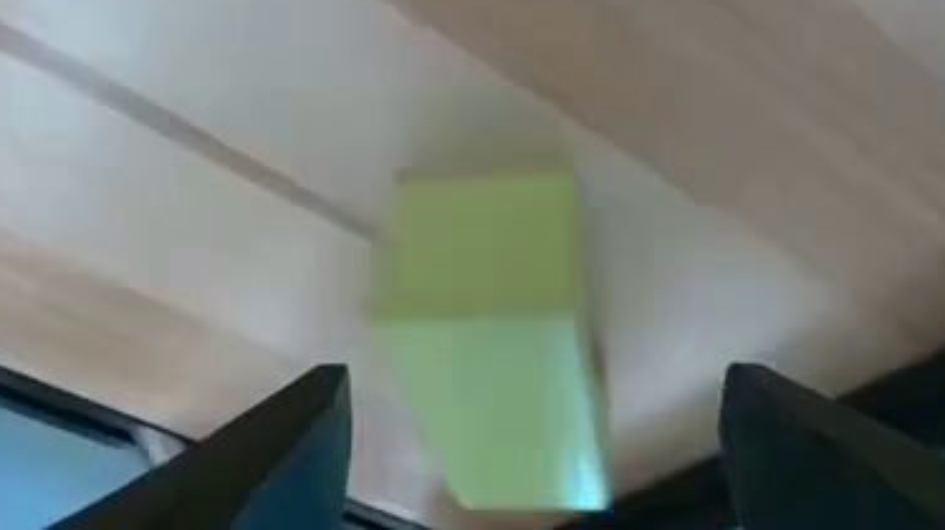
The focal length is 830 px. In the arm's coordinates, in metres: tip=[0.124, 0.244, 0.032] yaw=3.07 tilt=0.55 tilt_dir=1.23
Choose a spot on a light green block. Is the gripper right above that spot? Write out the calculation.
Light green block: pixel (478, 281)
Where the gripper would land: (551, 300)
Offset right in the picture ≈ -0.011 m
Offset up in the picture ≈ -0.001 m
Picture right, in the arm's axes = (cos(yaw), sin(yaw)) = (cos(3.07), sin(3.07)) = (-0.997, 0.072)
Picture up, in the arm's axes = (-sin(yaw), cos(yaw)) = (-0.072, -0.997)
Move = offset right · picture right + offset up · picture up = -0.011 · (-0.997, 0.072) + (-0.001) · (-0.072, -0.997) = (0.011, 0.000) m
Goal = tip + move = (0.124, 0.244) + (0.011, 0.000) = (0.135, 0.244) m
Distance to move = √(0.011² + 0.000²) = 0.011 m
Lined up (within 0.02 m)? 0.011 < 0.02, so yes
